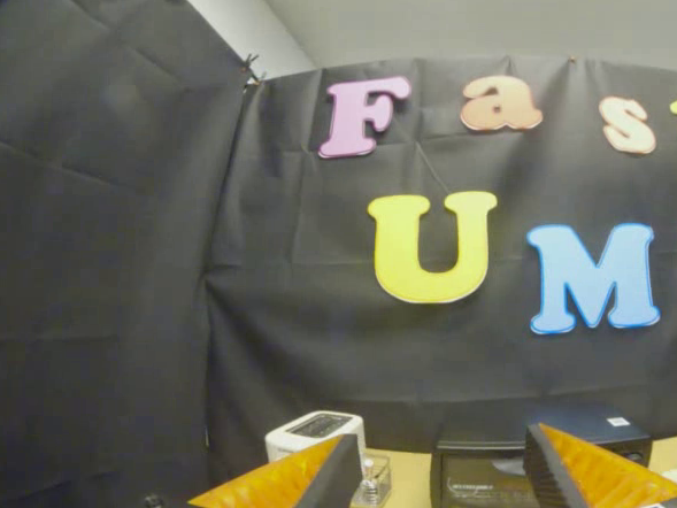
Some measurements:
Is point <489, 190> more remote from the camera than the small black electric oven at pixel <499, 478>? Answer yes or no. Write "NOT_FOUND" for anything that's not in the picture.
Yes.
Point <244, 468> is less than 600 mm from camera, true? Answer yes or no.
No.
distance camera point <243, 33>
(in millimeters) Digits only.
1602
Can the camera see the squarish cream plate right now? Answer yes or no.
No.
